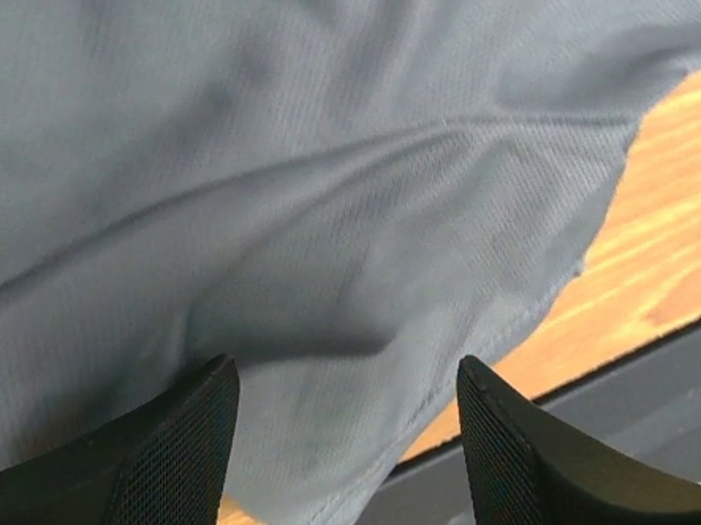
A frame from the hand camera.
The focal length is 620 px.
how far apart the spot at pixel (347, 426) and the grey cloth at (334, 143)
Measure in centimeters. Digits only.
8.3
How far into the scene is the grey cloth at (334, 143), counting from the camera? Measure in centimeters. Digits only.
14.1
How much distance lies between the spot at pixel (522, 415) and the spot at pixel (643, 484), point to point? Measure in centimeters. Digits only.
3.2
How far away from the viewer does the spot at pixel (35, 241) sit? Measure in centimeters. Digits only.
12.3
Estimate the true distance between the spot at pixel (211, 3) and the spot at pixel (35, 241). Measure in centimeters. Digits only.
5.7
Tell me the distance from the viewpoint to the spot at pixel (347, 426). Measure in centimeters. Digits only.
17.8
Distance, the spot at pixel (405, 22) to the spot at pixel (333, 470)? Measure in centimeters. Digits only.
12.3
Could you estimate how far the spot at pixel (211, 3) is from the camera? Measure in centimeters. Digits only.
11.7
